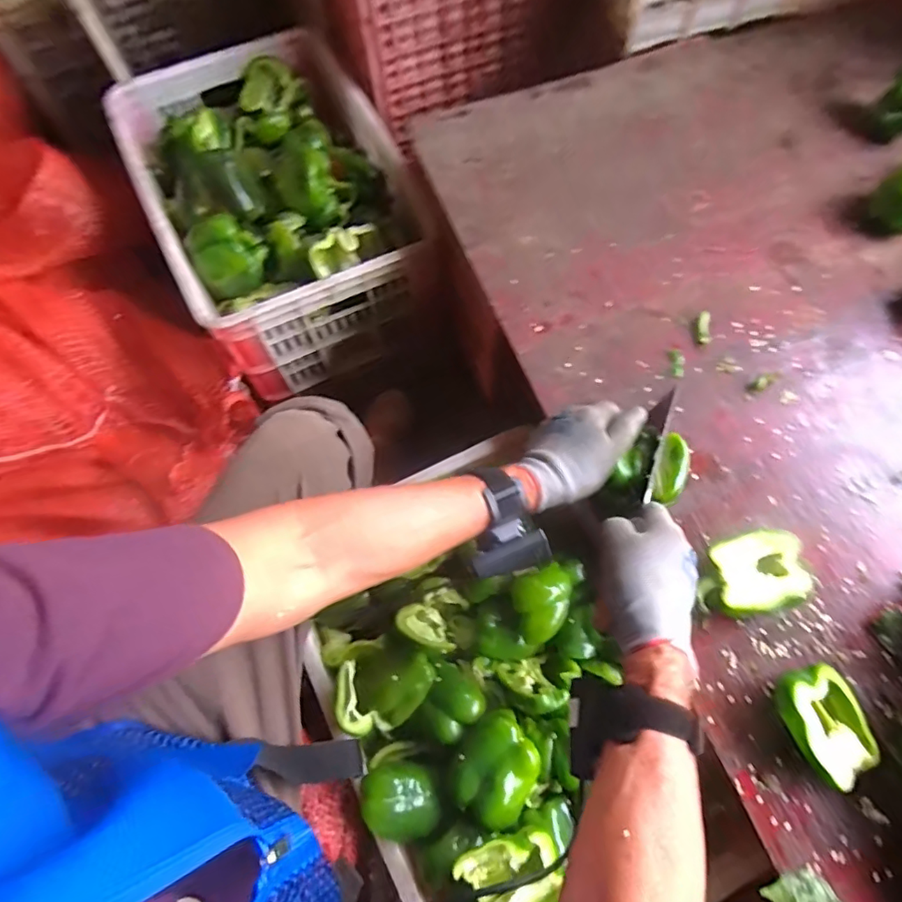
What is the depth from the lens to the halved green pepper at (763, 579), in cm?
50.8
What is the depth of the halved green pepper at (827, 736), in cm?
46.4
